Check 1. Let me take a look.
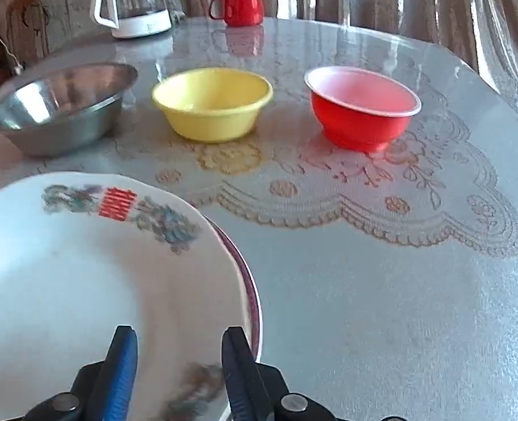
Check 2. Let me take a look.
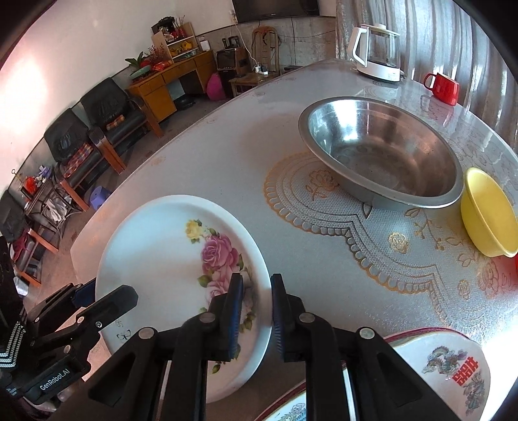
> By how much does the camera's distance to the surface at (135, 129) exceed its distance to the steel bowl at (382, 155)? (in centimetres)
179.9
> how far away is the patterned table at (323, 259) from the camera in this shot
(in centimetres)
14.6
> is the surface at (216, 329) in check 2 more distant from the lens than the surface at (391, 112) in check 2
No
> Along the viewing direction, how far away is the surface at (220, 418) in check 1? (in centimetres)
11.1
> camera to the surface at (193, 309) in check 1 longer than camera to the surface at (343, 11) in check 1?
No
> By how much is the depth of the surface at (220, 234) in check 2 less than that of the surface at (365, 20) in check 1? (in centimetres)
148.6
